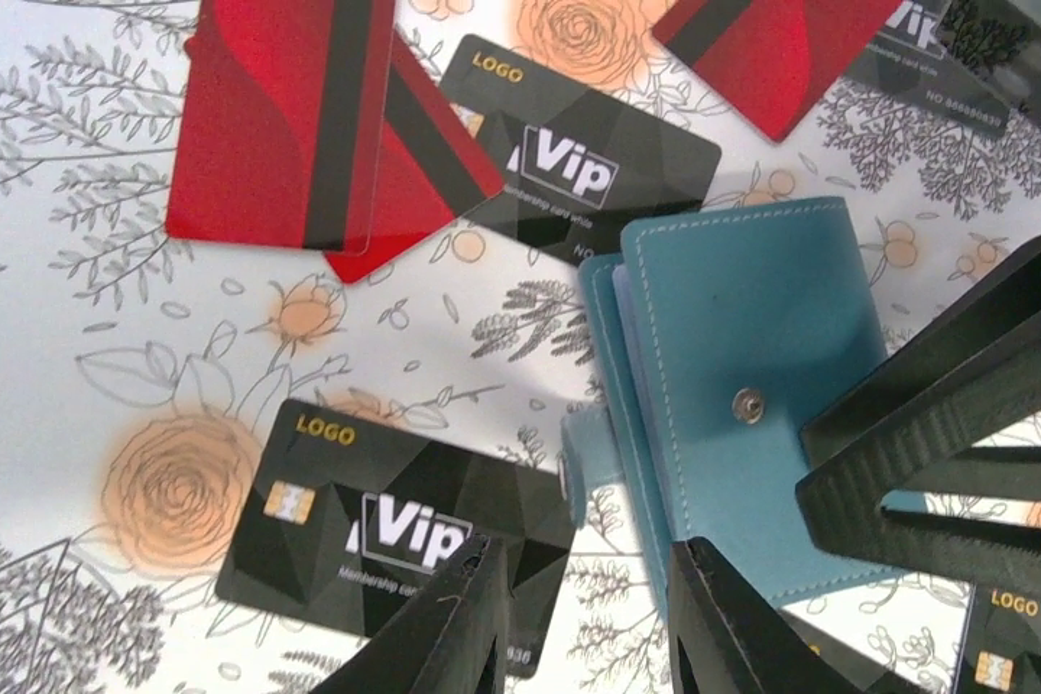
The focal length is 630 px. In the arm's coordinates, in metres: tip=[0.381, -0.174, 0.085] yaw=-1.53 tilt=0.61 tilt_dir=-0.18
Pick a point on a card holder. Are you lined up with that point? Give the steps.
Card holder: at (749, 317)
Spot straight below the gripper: (550, 515)
Offset right in the image ≈ 0.050 m
Offset up in the image ≈ 0.052 m
Image right, in the arm's axes = (cos(yaw), sin(yaw)) = (cos(-1.53), sin(-1.53)) = (0.041, -0.999)
Image up, in the arm's axes = (-sin(yaw), cos(yaw)) = (0.999, 0.041)
Move = offset right · image right + offset up · image up = 0.050 · (0.041, -0.999) + 0.052 · (0.999, 0.041) = (0.054, -0.048) m
Target = tip + move = (0.381, -0.174) + (0.054, -0.048) = (0.435, -0.222) m
Distance to move = √(0.054² + (-0.048)²) = 0.072 m
Lined up (within 0.02 m)? 0.072 ≥ 0.02, so no
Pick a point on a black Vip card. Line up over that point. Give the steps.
Black Vip card: at (605, 166)
Spot straight below the gripper: (550, 515)
Offset right in the image ≈ 0.016 m
Offset up in the image ≈ 0.100 m
Image right, in the arm's axes = (cos(yaw), sin(yaw)) = (cos(-1.53), sin(-1.53)) = (0.041, -0.999)
Image up, in the arm's axes = (-sin(yaw), cos(yaw)) = (0.999, 0.041)
Move = offset right · image right + offset up · image up = 0.016 · (0.041, -0.999) + 0.100 · (0.999, 0.041) = (0.101, -0.012) m
Target = tip + move = (0.381, -0.174) + (0.101, -0.012) = (0.482, -0.186) m
Distance to move = √(0.101² + (-0.012)²) = 0.102 m
Lined up before the move (within 0.02 m)? 0.102 ≥ 0.02, so no
